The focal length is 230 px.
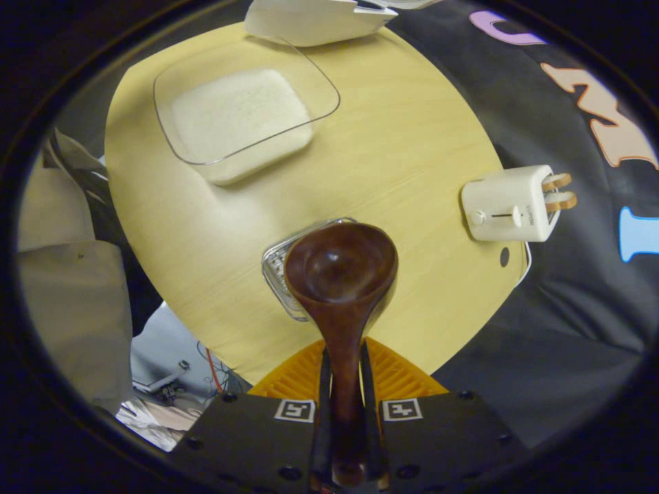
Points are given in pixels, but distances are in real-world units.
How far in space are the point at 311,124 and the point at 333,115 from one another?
0.04 metres

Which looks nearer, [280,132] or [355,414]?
[355,414]

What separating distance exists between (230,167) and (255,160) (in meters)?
0.03

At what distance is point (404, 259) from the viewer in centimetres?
34.3

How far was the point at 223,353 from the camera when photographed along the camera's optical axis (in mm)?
272

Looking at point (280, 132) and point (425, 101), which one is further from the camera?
point (425, 101)

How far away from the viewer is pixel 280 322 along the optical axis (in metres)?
0.30

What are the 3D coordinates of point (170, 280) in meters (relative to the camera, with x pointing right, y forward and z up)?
(-0.225, 0.246, -0.051)

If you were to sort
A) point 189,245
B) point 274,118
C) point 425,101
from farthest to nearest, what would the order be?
point 425,101 → point 189,245 → point 274,118

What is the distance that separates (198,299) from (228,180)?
0.18 m

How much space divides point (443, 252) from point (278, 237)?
11.42 inches

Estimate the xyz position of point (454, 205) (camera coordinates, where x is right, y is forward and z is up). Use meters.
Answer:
(0.237, 0.365, 0.092)

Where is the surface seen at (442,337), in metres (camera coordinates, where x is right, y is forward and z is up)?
(0.241, 0.393, -0.224)

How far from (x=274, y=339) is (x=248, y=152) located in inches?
11.39

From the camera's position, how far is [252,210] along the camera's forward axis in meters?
0.27

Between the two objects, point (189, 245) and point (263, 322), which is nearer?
point (189, 245)

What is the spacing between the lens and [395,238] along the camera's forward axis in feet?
1.10

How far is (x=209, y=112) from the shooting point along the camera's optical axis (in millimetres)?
202

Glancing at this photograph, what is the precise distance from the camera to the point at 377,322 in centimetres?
34.1

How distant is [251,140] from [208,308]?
253mm

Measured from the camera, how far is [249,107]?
216 millimetres

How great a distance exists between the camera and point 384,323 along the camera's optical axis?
34.5 cm

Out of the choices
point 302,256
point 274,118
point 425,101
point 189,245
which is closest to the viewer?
point 302,256
